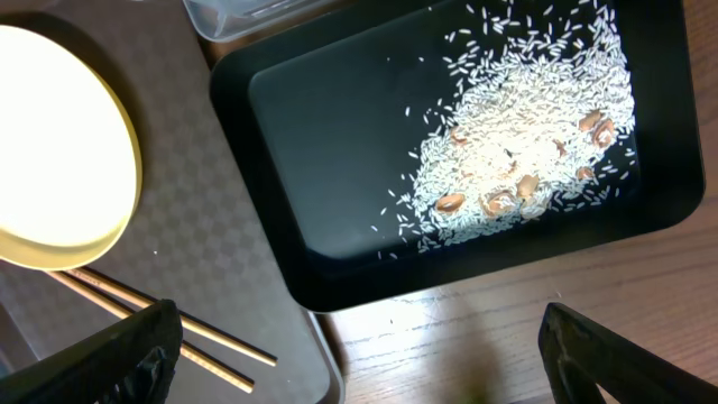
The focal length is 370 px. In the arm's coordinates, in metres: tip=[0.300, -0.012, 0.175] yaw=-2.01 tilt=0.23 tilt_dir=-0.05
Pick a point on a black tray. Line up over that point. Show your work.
Black tray: at (320, 85)
Where the gripper would land: (378, 193)
Offset right in the image ≈ -0.042 m
Offset up in the image ≈ 0.078 m
Image right, in the arm's axes = (cos(yaw), sin(yaw)) = (cos(-2.01), sin(-2.01)) = (-0.425, -0.905)
Image up, in the arm's axes = (-sin(yaw), cos(yaw)) = (0.905, -0.425)
Move = offset right × image right + offset up × image up = -0.042 × (-0.425, -0.905) + 0.078 × (0.905, -0.425) = (0.088, 0.005) m
New position = tip + move = (0.300, -0.012) + (0.088, 0.005) = (0.388, -0.007) m
Distance to move = √(0.088² + 0.005²) = 0.088 m
Lined up before moving (within 0.02 m)? 0.088 ≥ 0.02, so no
